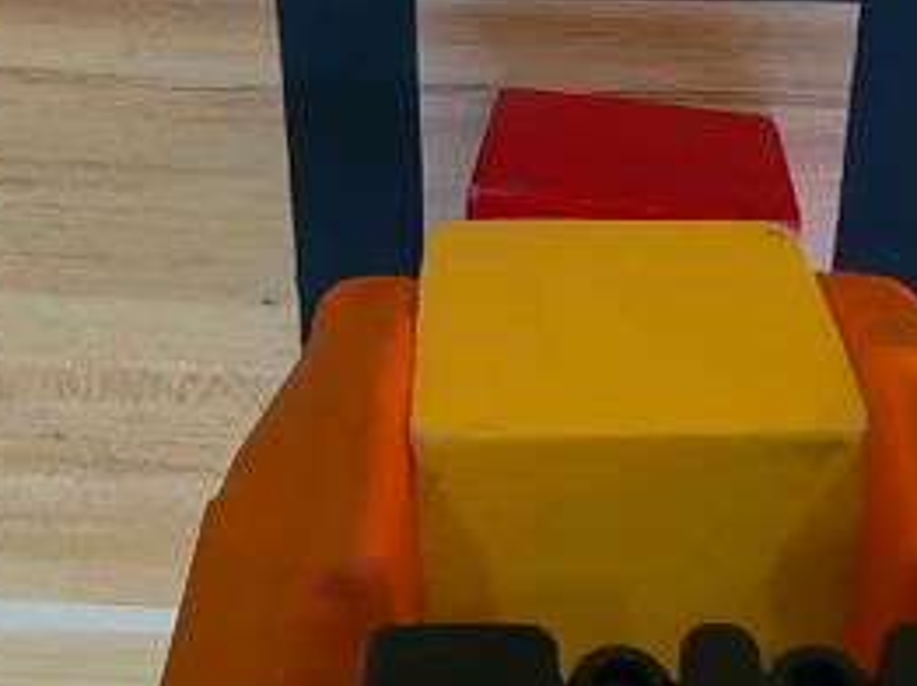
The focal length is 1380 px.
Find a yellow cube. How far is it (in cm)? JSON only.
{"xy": [638, 414], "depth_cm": 11.9}
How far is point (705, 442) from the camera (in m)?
0.12
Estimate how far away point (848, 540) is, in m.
0.12
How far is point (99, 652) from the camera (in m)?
0.24
